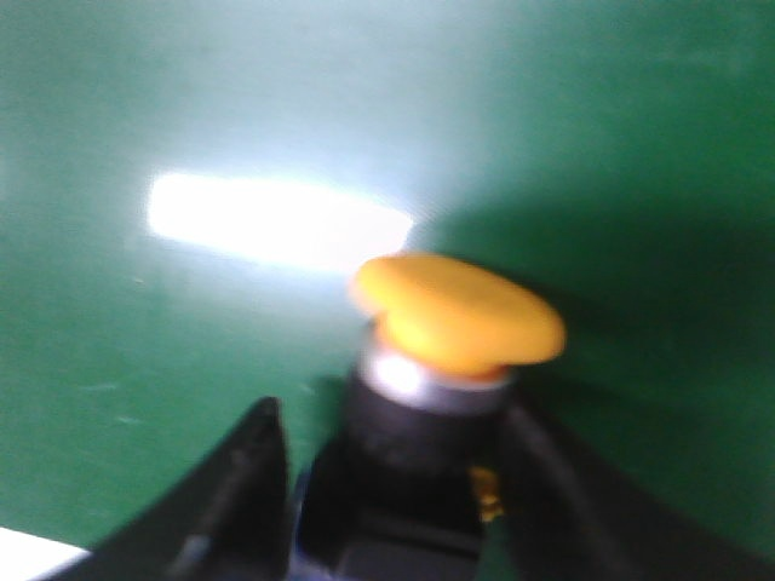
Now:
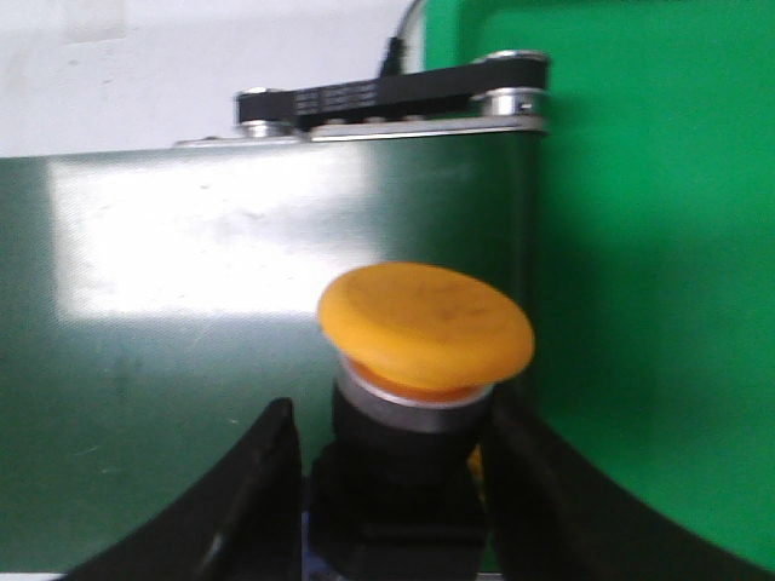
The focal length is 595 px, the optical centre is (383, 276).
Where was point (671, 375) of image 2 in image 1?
out of view
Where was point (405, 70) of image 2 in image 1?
out of view
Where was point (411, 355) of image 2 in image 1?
moved
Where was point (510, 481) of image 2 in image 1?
on the gripper
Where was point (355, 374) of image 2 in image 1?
moved
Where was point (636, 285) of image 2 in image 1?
out of view
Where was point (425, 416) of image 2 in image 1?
moved
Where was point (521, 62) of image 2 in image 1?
out of view
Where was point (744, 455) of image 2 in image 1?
out of view
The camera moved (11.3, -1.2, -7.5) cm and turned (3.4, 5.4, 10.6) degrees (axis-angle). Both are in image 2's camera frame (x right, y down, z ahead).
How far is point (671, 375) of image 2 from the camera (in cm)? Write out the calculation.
Match in image 1: out of view, so can't triangulate
Depth by eye ~ 26.2 cm
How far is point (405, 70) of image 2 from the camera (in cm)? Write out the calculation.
Match in image 1: out of view, so can't triangulate
Depth by eye ~ 27.0 cm
